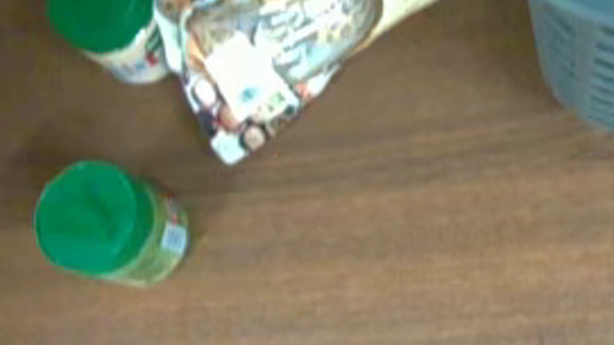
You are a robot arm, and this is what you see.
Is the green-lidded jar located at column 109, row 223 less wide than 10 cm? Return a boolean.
true
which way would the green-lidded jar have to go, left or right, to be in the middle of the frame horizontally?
right
